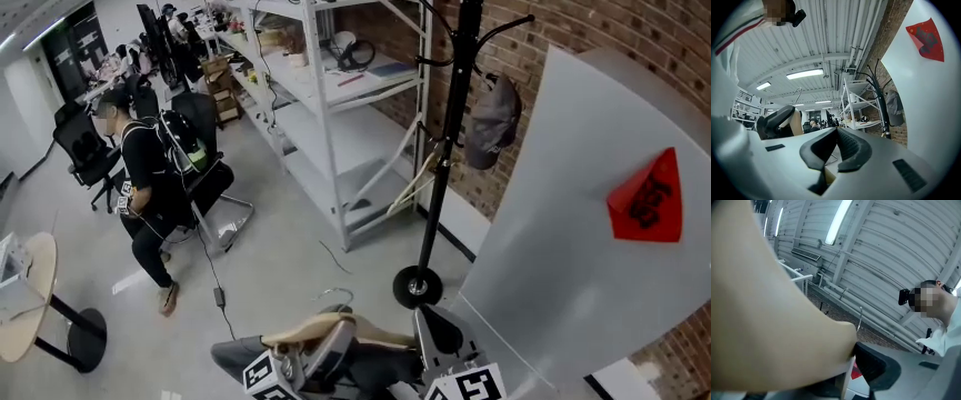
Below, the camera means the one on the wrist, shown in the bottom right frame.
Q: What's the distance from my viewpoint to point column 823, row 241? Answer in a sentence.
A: From the viewpoint of this photo, point column 823, row 241 is 5.7ft away.
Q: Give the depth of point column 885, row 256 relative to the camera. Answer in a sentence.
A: In this image, the depth of point column 885, row 256 is roughly 3.9ft.
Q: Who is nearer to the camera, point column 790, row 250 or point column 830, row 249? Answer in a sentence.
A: Between point column 790, row 250 and point column 830, row 249, the one more in the foreground is point column 830, row 249.
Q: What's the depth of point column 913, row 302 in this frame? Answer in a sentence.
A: From where the picture was taken, point column 913, row 302 is about 0.9ft away.
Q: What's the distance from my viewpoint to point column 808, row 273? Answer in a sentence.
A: The camera's distance to point column 808, row 273 comes out to 6.6ft.
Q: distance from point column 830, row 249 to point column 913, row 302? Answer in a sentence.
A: Point column 830, row 249 and point column 913, row 302 sit about 6.8ft from each other.
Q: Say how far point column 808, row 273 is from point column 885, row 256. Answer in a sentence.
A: The real-world distance between point column 808, row 273 and point column 885, row 256 is approximately 6.3ft.
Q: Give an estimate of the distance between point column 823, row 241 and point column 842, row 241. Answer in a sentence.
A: A straight line from point column 823, row 241 to point column 842, row 241 would be 1.9ft long.
